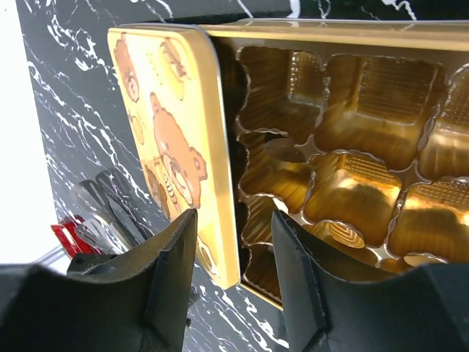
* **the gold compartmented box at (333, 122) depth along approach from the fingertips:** 32 millimetres
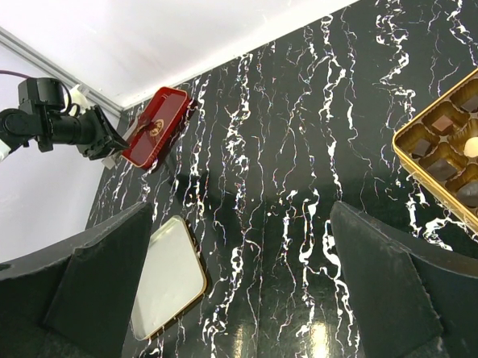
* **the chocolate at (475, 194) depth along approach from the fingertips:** 128 millimetres
